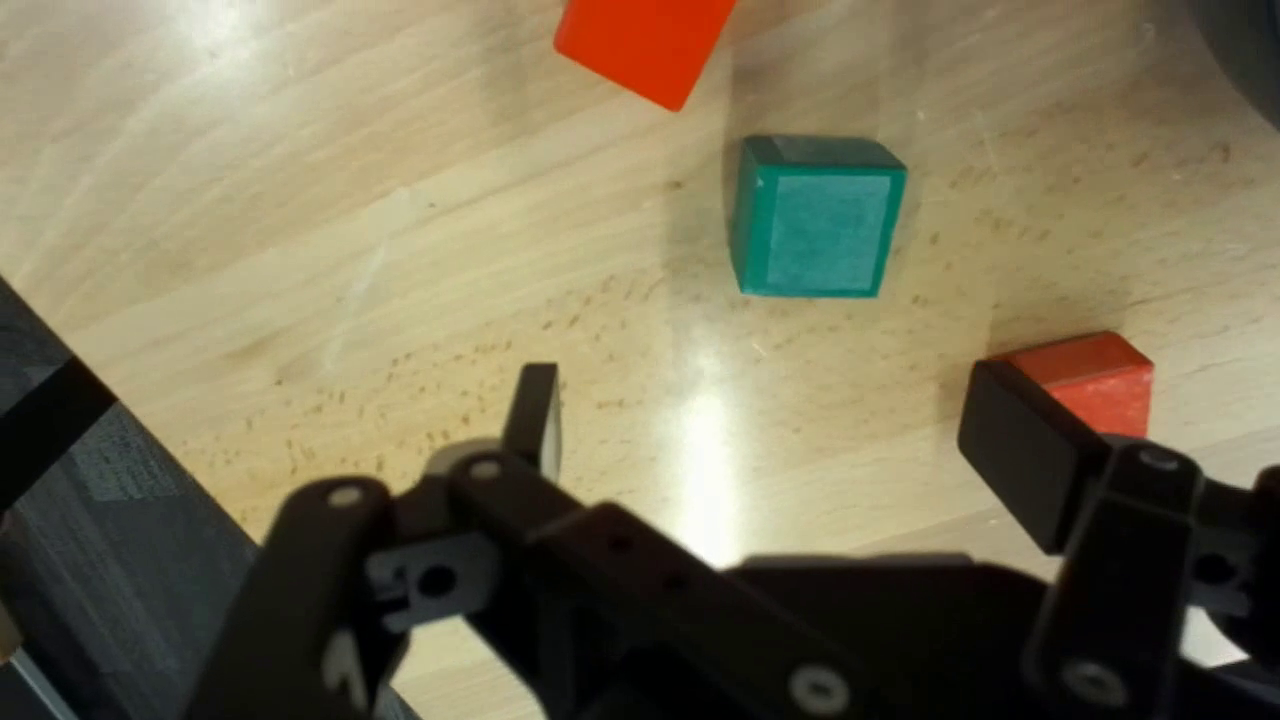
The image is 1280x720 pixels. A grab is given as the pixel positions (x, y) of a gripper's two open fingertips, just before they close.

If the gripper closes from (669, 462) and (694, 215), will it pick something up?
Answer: No

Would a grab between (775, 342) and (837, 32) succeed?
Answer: Yes

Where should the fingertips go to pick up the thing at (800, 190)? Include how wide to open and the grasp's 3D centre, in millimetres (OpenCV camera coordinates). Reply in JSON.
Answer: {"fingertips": [[690, 202], [916, 207]], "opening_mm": 57, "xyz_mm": [40, -40, 183]}

